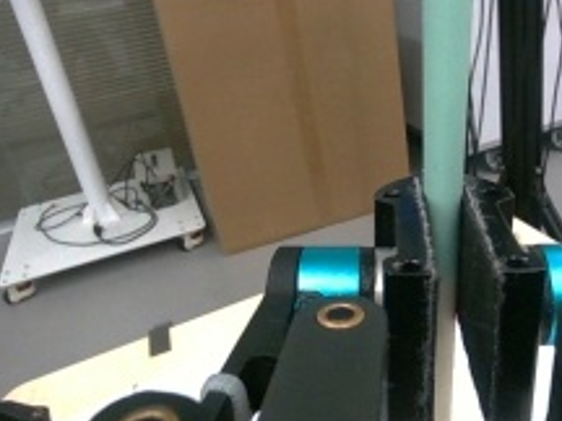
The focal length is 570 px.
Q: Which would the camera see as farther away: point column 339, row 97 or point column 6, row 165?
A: point column 6, row 165
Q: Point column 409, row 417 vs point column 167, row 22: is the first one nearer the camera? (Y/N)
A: Y
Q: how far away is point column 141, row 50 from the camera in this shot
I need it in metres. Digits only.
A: 2.34
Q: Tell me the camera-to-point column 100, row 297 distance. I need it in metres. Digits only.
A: 1.91
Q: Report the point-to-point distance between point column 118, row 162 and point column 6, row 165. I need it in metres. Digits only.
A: 0.40
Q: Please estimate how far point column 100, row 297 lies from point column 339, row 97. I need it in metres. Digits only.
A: 1.00
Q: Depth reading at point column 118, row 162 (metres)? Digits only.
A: 2.47
